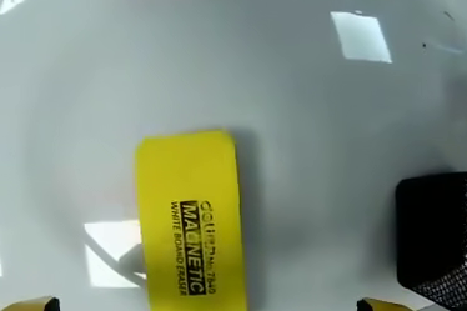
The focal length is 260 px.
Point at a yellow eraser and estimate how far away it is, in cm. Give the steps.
Pixel: (186, 174)
Edge pixels: (143, 244), (240, 237)
Apparent size = sqrt((240 - 143)^2 + (244 - 237)^2) = 97 px
True size: about 4.7 cm
Distance = focal length * true size / apparent size = 260 * 4.7 / 97 = 12.6 cm
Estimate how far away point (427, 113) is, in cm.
13.6
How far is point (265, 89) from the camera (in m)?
0.15
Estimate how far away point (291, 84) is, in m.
0.15
